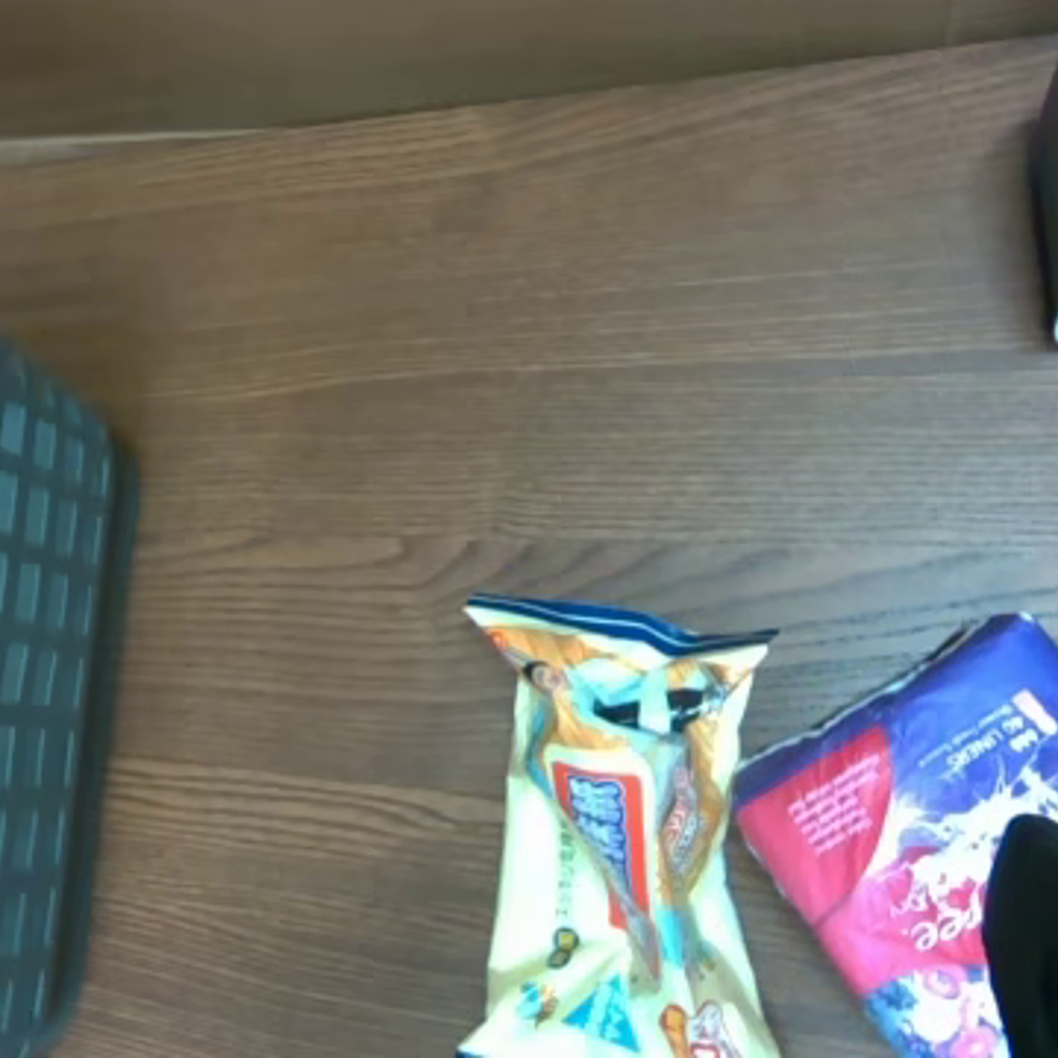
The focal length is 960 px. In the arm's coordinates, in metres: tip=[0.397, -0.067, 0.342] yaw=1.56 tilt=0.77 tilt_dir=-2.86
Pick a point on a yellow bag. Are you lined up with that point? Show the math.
Yellow bag: pixel (621, 980)
Going straight down, the gripper lands at: (665, 821)
Offset right in the image ≈ -0.023 m
Offset up in the image ≈ -0.063 m
Image right, in the arm's axes = (cos(yaw), sin(yaw)) = (cos(1.56), sin(1.56)) = (0.011, 1.000)
Image up, in the arm's axes = (-sin(yaw), cos(yaw)) = (-1.000, 0.011)
Move = offset right × image right + offset up × image up = -0.023 × (0.011, 1.000) + (-0.063) × (-1.000, 0.011) = (0.063, -0.024) m
Target = tip + move = (0.397, -0.067) + (0.063, -0.024) = (0.460, -0.091) m
Length of the move = √(0.063² + (-0.024)²) = 0.067 m
Lined up (within 0.02 m)? 0.067 ≥ 0.02, so no
